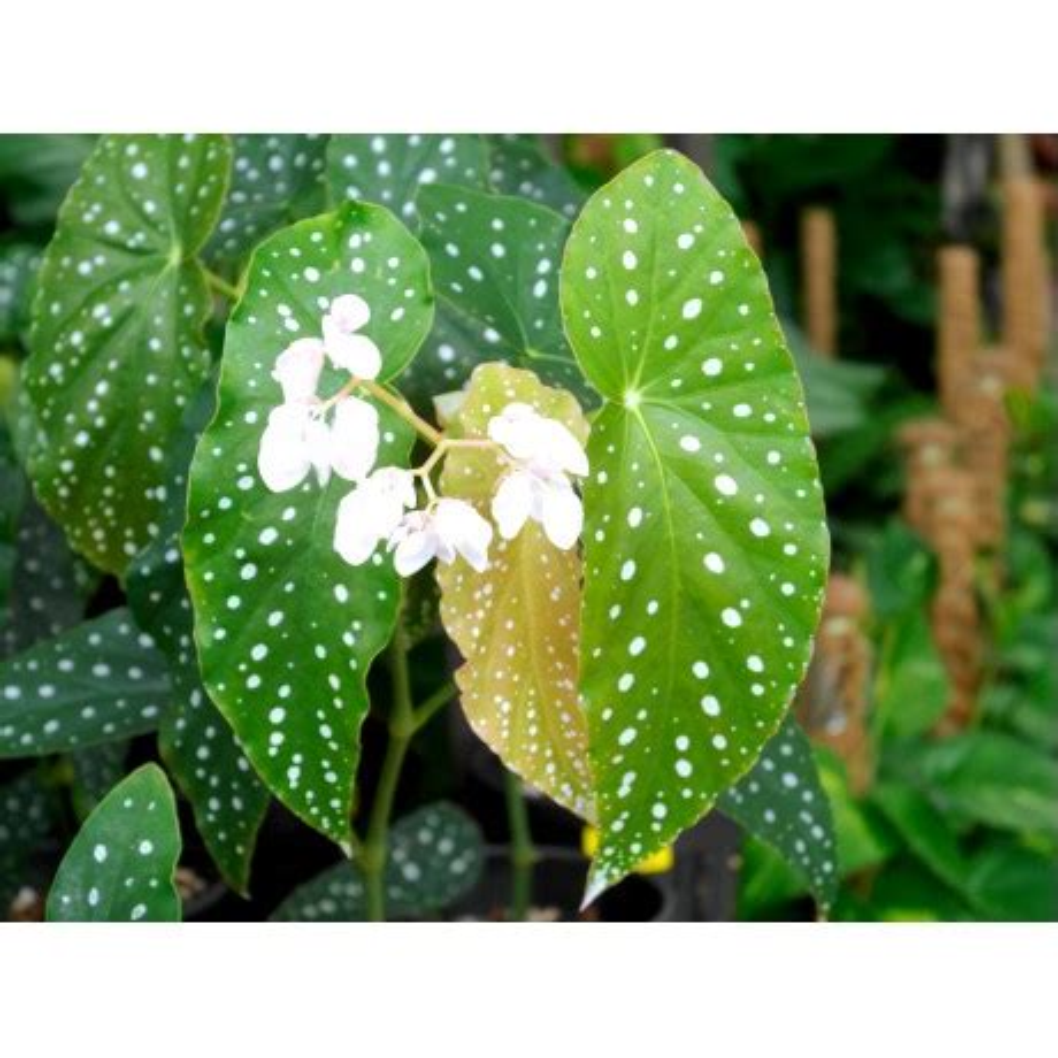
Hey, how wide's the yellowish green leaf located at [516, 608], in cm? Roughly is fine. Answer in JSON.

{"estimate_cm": 3}

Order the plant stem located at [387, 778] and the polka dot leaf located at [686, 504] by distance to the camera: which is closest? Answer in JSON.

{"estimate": "polka dot leaf"}

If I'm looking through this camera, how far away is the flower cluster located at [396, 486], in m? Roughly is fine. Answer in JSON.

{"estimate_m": 0.59}

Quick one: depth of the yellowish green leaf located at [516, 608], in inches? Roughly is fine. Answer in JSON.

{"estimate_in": 25}

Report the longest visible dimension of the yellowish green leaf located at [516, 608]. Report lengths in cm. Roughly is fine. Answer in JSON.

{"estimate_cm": 10}

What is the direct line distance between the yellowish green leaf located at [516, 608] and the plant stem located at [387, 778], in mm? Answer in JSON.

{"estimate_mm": 127}

